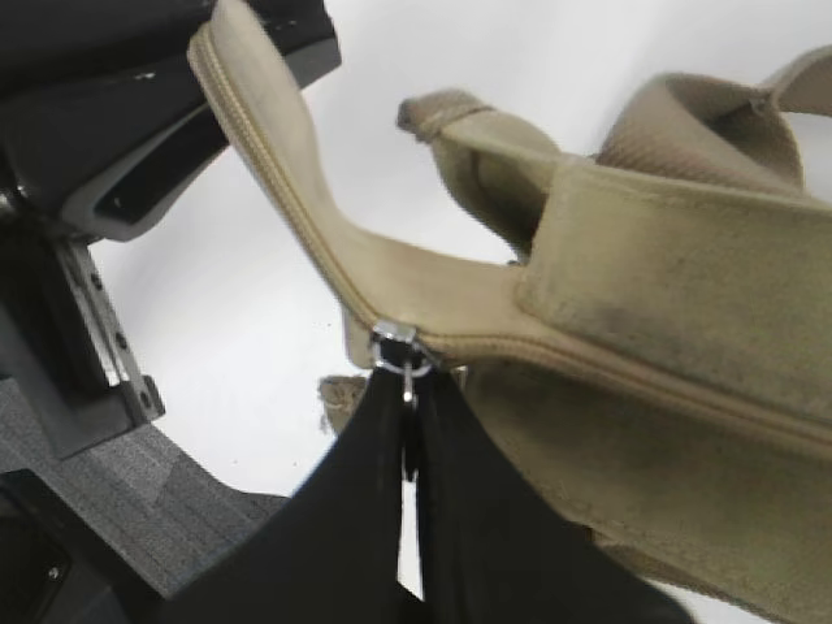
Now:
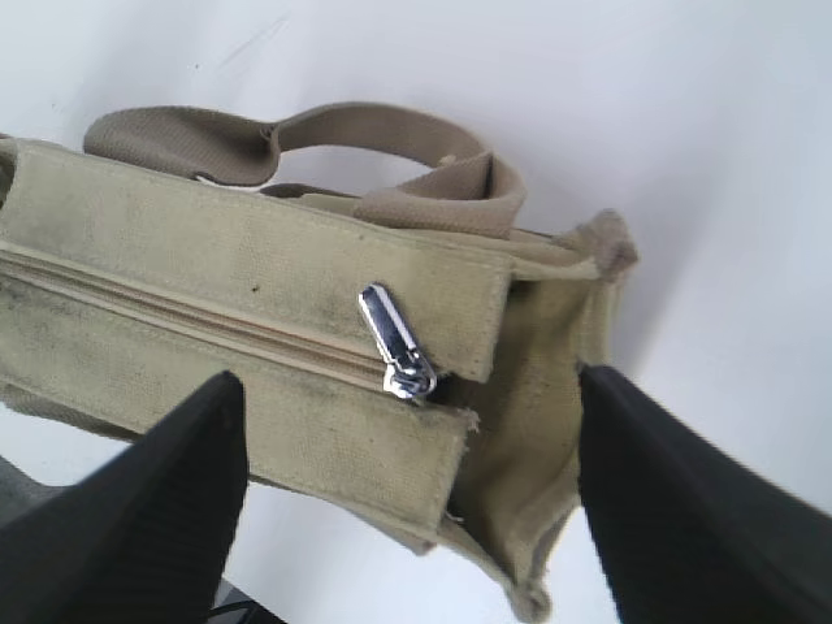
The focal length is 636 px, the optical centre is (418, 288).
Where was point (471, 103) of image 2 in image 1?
out of view
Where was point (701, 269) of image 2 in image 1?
out of view
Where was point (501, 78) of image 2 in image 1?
out of view
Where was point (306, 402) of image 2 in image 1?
out of view
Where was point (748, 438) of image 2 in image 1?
out of view
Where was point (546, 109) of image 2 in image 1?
out of view
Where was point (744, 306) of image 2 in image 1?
out of view
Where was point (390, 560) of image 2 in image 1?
out of view
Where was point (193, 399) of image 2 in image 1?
on the gripper
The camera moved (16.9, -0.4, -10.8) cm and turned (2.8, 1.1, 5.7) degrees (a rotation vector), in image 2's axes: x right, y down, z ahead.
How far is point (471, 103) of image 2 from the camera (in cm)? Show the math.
Same point in image 1: out of view, so can't triangulate
Estimated depth ≈ 36.9 cm
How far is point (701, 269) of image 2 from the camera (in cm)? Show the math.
Same point in image 1: out of view, so can't triangulate
Estimated depth ≈ 33.2 cm
